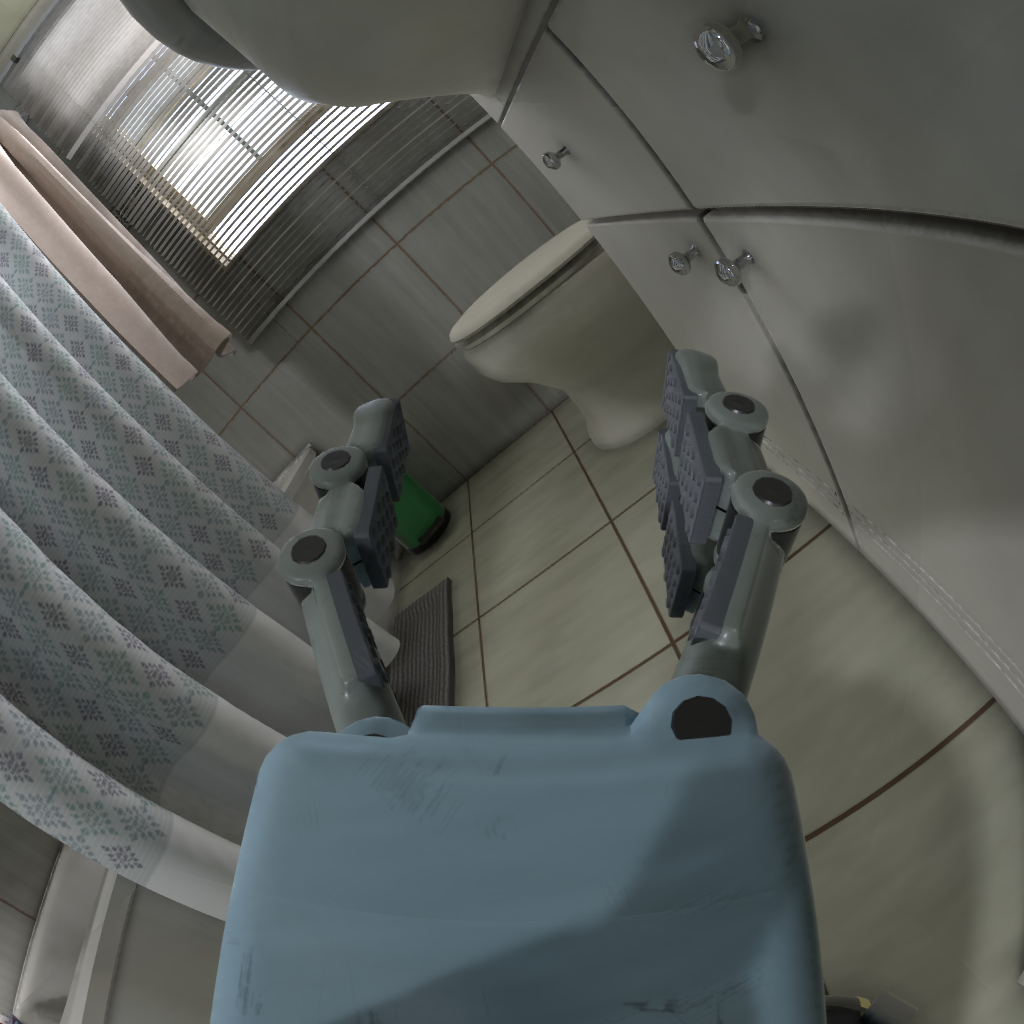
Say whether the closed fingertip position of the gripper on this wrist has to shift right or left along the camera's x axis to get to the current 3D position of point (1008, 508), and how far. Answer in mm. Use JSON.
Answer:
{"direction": "right", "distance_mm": 240}

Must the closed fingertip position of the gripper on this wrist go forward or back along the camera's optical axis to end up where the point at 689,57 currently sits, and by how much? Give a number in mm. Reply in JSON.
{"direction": "forward", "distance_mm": 20}

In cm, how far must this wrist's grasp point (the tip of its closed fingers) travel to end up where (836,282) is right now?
20.0

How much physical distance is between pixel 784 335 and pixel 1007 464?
0.649 feet

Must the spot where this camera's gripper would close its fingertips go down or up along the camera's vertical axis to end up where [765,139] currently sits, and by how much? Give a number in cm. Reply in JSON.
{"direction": "up", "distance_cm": 14.6}

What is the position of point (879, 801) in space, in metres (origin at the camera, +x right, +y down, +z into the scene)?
(0.349, 0.275, 0.355)

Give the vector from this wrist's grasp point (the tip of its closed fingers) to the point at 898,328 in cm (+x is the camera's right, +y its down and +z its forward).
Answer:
(17.8, -6.4, 4.5)

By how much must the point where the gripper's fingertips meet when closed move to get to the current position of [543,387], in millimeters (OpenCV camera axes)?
(86, -339, 1342)

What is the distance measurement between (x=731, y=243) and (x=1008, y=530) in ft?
0.80

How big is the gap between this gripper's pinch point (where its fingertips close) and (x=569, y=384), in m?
0.95

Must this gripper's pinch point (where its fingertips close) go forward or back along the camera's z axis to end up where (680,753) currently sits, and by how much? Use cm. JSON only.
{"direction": "back", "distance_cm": 9.2}

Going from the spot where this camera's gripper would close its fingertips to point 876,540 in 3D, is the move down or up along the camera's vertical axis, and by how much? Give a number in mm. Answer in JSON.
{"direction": "down", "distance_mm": 49}

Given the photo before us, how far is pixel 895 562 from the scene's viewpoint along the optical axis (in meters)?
0.39

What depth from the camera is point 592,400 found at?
3.547ft

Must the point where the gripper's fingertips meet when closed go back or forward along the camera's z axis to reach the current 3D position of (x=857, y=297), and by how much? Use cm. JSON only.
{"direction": "forward", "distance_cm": 6.2}

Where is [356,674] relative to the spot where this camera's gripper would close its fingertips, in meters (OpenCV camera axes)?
(-0.031, 0.049, -0.064)

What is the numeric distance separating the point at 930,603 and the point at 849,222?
1.148 feet

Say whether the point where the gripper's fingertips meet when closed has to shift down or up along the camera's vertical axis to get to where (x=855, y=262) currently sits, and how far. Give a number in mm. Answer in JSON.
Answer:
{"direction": "up", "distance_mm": 93}

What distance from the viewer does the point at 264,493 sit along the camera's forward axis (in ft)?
3.13

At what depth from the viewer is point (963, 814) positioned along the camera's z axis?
283 millimetres
